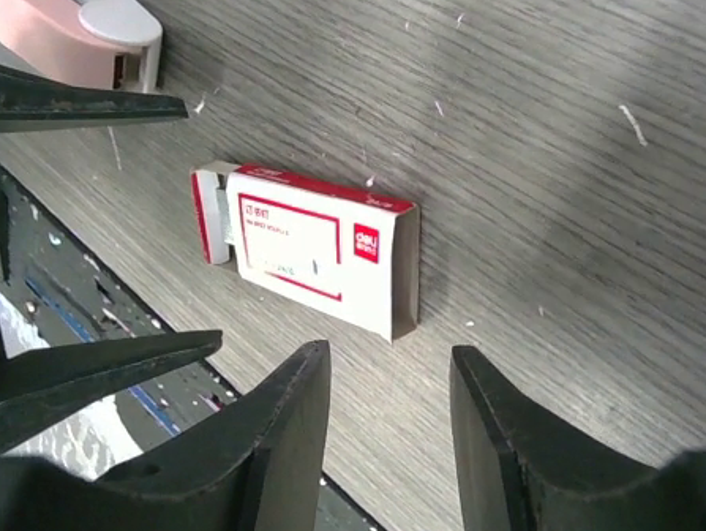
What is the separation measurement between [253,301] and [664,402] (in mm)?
152

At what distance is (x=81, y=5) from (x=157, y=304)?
13.3 cm

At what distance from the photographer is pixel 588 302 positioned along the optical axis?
14.5 cm

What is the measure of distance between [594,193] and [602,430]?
0.062 meters

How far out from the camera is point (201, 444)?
86 mm

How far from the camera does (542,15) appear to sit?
131mm

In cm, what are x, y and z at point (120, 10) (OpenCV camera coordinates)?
(-7.8, -8.6, 21.7)

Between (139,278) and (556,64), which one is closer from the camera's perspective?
(556,64)

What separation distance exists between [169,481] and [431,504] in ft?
0.524

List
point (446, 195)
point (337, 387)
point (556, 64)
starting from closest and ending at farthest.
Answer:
point (556, 64)
point (446, 195)
point (337, 387)

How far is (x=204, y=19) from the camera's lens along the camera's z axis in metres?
0.205

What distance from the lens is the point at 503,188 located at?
0.495 feet

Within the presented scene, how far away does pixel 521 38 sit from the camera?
13.5 cm

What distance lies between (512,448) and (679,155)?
0.246 ft

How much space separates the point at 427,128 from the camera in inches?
6.31

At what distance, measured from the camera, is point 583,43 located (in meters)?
0.126

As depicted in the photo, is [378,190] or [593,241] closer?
[593,241]

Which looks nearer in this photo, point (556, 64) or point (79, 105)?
point (556, 64)

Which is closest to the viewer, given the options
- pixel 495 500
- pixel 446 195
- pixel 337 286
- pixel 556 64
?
pixel 495 500

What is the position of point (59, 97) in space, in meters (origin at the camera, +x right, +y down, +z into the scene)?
(-0.079, -0.045, 0.174)

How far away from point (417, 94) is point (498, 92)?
0.076ft

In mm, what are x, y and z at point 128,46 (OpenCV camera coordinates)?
(-73, -71, 209)

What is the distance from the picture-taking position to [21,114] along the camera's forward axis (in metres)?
0.170
